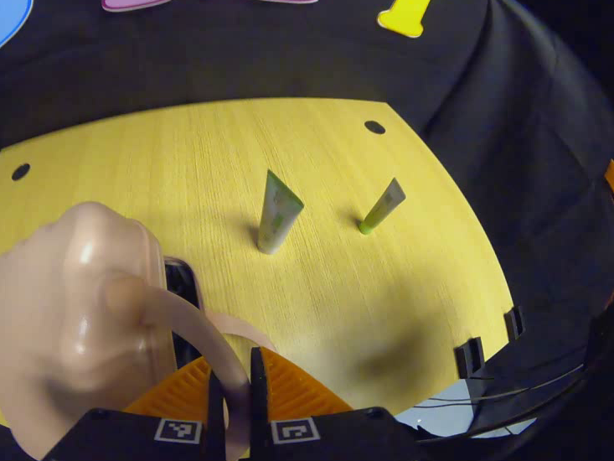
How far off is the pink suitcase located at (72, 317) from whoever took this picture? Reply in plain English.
Roughly 8.8cm.
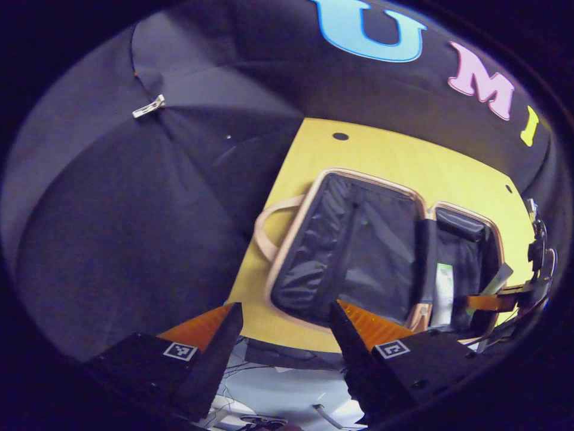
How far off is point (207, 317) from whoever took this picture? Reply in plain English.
Roughly 10.6cm.
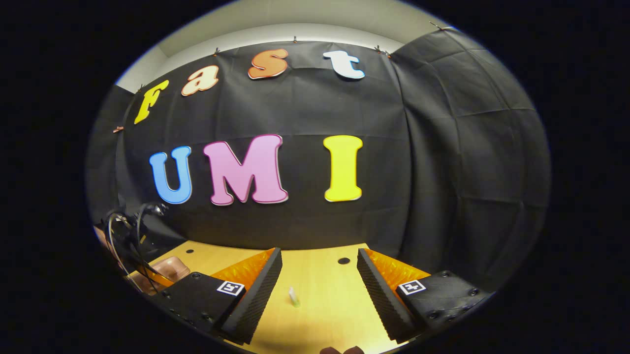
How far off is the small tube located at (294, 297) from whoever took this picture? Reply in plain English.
Roughly 31.3cm.
